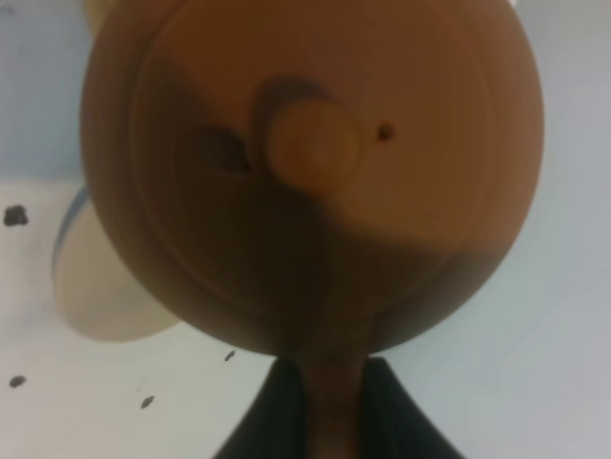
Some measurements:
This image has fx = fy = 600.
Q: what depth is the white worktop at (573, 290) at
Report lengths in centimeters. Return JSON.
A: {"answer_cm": 48.2}
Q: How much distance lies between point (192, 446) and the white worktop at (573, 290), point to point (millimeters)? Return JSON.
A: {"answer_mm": 317}
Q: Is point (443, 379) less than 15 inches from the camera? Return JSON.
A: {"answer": false}
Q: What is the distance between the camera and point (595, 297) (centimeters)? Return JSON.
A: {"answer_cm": 47.5}
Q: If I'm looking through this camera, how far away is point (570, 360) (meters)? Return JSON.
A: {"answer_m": 0.498}
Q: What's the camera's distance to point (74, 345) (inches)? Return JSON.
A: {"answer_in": 10.6}
